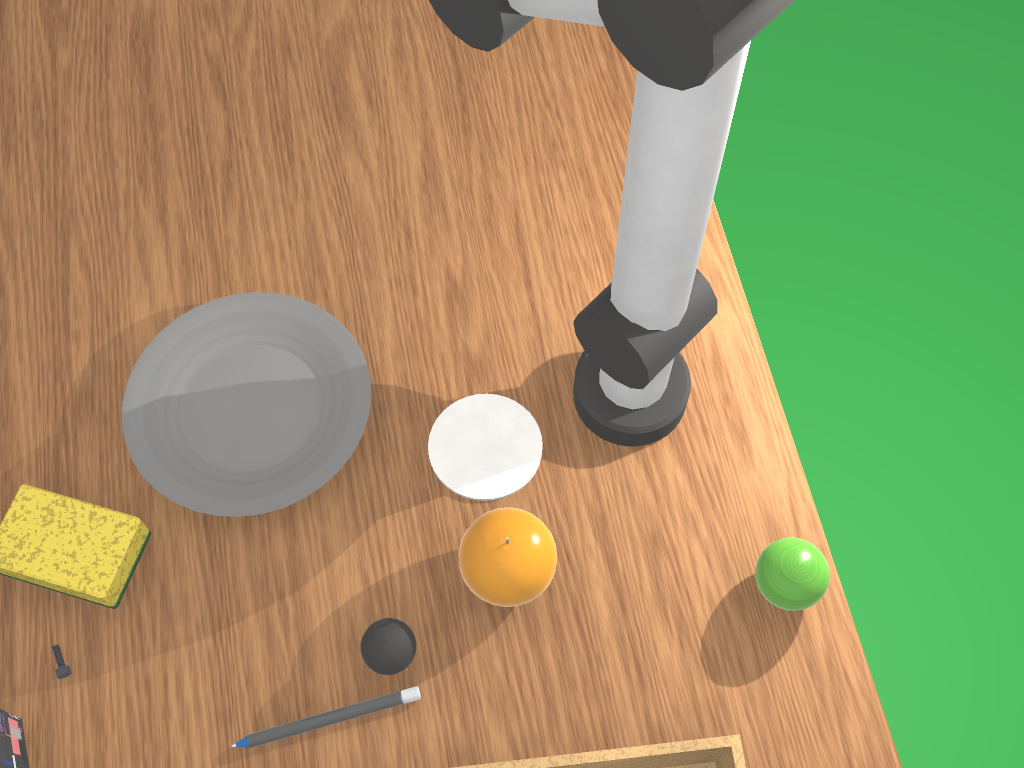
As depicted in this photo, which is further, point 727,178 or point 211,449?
point 727,178

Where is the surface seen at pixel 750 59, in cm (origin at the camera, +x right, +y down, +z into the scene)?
(44.4, -60.4, 214.2)

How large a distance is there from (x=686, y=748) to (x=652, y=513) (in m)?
0.213

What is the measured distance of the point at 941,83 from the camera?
2116 millimetres

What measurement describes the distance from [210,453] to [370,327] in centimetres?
17.9

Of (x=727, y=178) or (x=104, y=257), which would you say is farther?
(x=727, y=178)

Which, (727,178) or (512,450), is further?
(727,178)

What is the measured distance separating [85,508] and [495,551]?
0.335 meters

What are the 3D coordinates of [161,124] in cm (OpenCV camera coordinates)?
(-34.6, -25.6, 113.6)

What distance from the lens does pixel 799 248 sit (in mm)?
1958

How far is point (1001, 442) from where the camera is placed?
179.8 cm

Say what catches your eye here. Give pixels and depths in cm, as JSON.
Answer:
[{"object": "coaster", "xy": [485, 447], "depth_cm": 97.8}, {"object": "ball", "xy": [792, 574], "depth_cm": 87.5}]

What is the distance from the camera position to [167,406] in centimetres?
99.1

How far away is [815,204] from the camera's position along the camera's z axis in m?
1.998

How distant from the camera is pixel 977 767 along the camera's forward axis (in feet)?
5.196

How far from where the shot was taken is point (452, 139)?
1127 millimetres

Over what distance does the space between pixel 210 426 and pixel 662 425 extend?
385 mm

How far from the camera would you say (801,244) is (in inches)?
77.23
